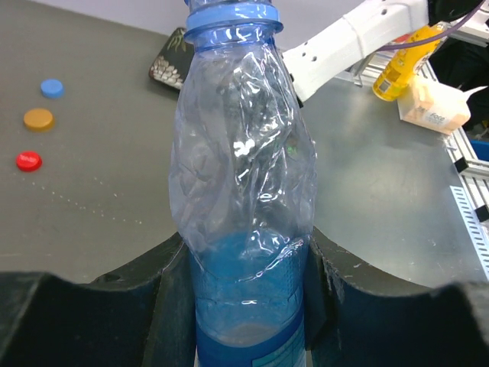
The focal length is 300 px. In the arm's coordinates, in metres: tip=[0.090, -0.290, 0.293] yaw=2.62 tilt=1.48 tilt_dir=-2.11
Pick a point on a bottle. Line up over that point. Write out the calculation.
Bottle: pixel (241, 181)
Going straight down, the gripper lands at: (250, 222)
Gap right in the picture ≈ -0.016 m
Gap up in the picture ≈ -0.020 m (measured in the arm's xy plane; from this camera angle, the point appears above the landing spot)
Picture right, in the arm's axes = (cos(yaw), sin(yaw)) = (cos(2.62), sin(2.62)) = (-0.867, 0.498)
Picture up, in the arm's axes = (-sin(yaw), cos(yaw)) = (-0.498, -0.867)
Move = gap right × picture right + gap up × picture up = -0.016 × (-0.867, 0.498) + (-0.020) × (-0.498, -0.867) = (0.024, 0.009) m
New position = tip + move = (0.090, -0.290) + (0.024, 0.009) = (0.114, -0.281) m
Distance to move = √(0.024² + 0.009²) = 0.026 m
Lined up already (within 0.02 m)? 0.026 ≥ 0.02, so no
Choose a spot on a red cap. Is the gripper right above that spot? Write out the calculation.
Red cap: pixel (29, 160)
Going straight down, the gripper lands at: (250, 222)
Gap right in the picture ≈ -0.262 m
Gap up in the picture ≈ 0.192 m
Picture right, in the arm's axes = (cos(yaw), sin(yaw)) = (cos(2.62), sin(2.62)) = (-0.867, 0.498)
Picture up, in the arm's axes = (-sin(yaw), cos(yaw)) = (-0.498, -0.867)
Move = gap right × picture right + gap up × picture up = -0.262 × (-0.867, 0.498) + 0.192 × (-0.498, -0.867) = (0.132, -0.297) m
New position = tip + move = (0.090, -0.290) + (0.132, -0.297) = (0.222, -0.587) m
Distance to move = √(0.132² + (-0.297)²) = 0.325 m
Lined up (within 0.02 m)? 0.325 ≥ 0.02, so no
